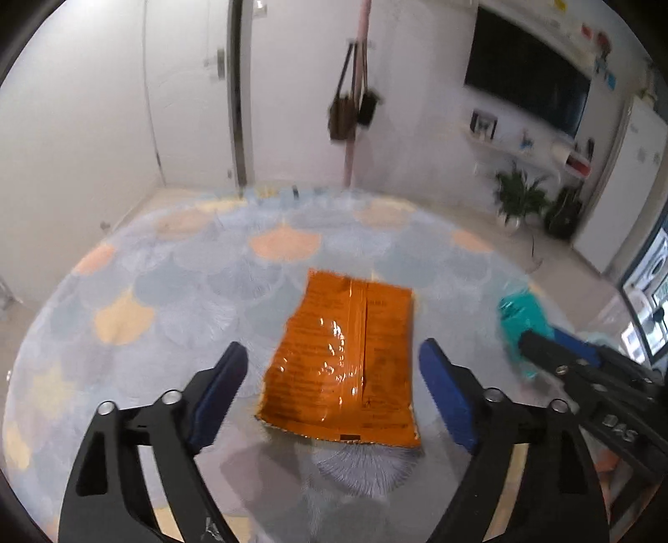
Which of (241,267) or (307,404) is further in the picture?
(241,267)

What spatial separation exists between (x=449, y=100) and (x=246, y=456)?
5.769 ft

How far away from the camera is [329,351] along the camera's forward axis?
14.6 centimetres

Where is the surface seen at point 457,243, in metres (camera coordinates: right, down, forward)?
(0.129, -0.034, 0.243)

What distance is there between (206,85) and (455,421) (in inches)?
69.62

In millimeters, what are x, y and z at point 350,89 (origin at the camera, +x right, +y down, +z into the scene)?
(89, -962, 1065)

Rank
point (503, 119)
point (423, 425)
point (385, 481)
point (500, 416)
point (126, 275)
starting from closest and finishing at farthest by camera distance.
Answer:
point (500, 416), point (385, 481), point (423, 425), point (126, 275), point (503, 119)

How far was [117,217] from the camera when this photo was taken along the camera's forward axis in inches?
50.38

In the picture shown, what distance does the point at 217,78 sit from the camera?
105.4cm

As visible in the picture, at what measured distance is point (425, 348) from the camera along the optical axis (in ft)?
0.355

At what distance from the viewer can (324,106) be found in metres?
1.295

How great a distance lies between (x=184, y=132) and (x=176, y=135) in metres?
0.090

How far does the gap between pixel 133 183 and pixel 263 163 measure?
1011 millimetres

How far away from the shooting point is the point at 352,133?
1.145 metres

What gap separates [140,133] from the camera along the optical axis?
1.239 metres

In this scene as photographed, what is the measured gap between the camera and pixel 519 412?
62 millimetres

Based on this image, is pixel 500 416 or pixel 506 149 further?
pixel 506 149
